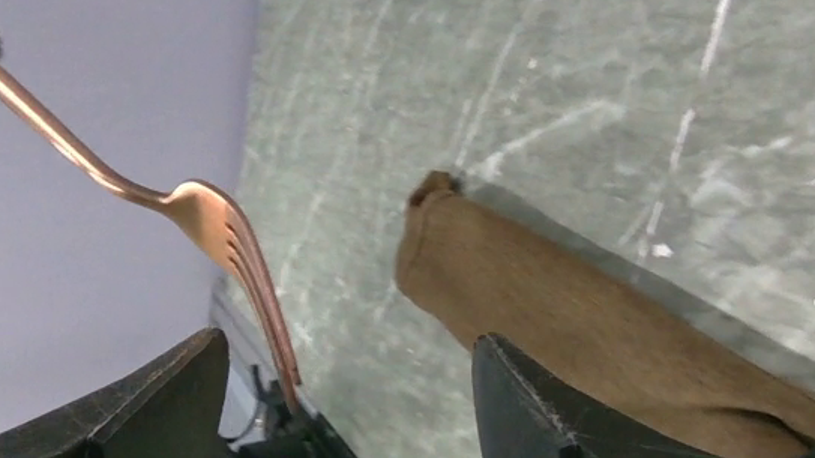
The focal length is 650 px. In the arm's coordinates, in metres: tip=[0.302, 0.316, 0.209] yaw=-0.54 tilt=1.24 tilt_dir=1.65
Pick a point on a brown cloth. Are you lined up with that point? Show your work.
Brown cloth: pixel (490, 277)
Where the gripper would land, going straight down: (797, 310)
Gap right in the picture ≈ -0.138 m
Gap up in the picture ≈ 0.011 m
Picture right, in the arm's axes = (cos(yaw), sin(yaw)) = (cos(-0.54), sin(-0.54)) = (0.858, -0.514)
Picture up, in the arm's axes = (-sin(yaw), cos(yaw)) = (0.514, 0.858)
Move = gap right · picture right + gap up · picture up = -0.138 · (0.858, -0.514) + 0.011 · (0.514, 0.858) = (-0.113, 0.080) m
Target = tip + move = (0.302, 0.316) + (-0.113, 0.080) = (0.189, 0.396) m
Length of the move = √((-0.113)² + 0.080²) = 0.138 m
Lined up (within 0.02 m)? 0.138 ≥ 0.02, so no
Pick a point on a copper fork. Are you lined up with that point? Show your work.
Copper fork: pixel (198, 206)
Where the gripper would land, going straight down: (797, 310)
Gap right in the picture ≈ -0.025 m
Gap up in the picture ≈ 0.032 m
Picture right, in the arm's axes = (cos(yaw), sin(yaw)) = (cos(-0.54), sin(-0.54)) = (0.858, -0.514)
Picture up, in the arm's axes = (-sin(yaw), cos(yaw)) = (0.514, 0.858)
Move = gap right · picture right + gap up · picture up = -0.025 · (0.858, -0.514) + 0.032 · (0.514, 0.858) = (-0.005, 0.040) m
Target = tip + move = (0.302, 0.316) + (-0.005, 0.040) = (0.297, 0.356) m
Length of the move = √((-0.005)² + 0.040²) = 0.040 m
Lined up (within 0.02 m)? 0.040 ≥ 0.02, so no
